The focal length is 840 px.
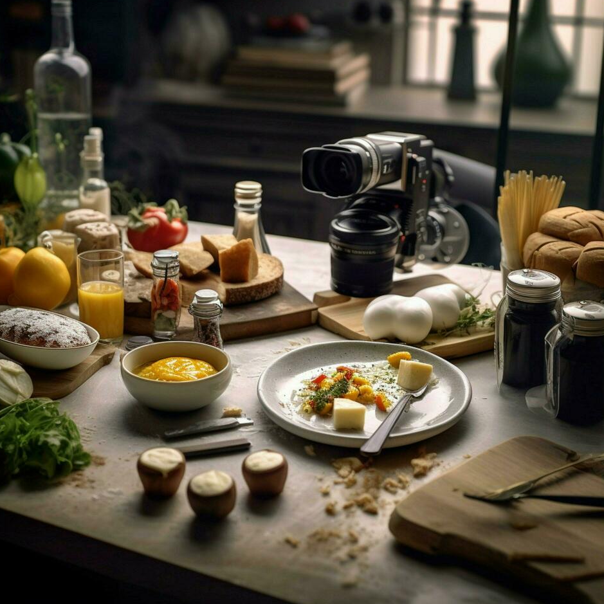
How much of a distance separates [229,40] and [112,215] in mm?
1864

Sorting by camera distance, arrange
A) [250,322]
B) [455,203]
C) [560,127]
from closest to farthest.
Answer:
[250,322], [455,203], [560,127]

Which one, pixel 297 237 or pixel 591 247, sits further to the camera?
pixel 297 237

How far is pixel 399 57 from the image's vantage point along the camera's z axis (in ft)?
12.1

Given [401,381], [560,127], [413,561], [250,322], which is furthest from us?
[560,127]

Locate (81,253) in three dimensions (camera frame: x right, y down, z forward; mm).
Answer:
(-390, -87, 1494)

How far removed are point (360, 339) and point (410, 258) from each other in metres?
0.31

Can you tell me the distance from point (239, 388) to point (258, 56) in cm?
225

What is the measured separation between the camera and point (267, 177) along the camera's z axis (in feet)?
10.8

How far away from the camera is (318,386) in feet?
3.94

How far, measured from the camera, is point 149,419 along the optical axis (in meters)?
1.16

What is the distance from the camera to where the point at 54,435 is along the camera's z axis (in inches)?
40.2

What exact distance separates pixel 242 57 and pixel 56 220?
165 cm

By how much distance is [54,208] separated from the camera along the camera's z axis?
1.96m

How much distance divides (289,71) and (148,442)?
236 cm

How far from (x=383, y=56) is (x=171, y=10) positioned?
35.9 inches

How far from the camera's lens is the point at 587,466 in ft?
3.36

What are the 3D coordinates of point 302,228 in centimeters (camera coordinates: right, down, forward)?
(0, -29, 333)

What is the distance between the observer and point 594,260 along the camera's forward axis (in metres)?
1.23

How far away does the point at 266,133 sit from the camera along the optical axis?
3253mm

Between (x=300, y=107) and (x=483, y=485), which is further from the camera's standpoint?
(x=300, y=107)

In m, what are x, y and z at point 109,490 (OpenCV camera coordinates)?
(-0.23, 0.22, 0.99)
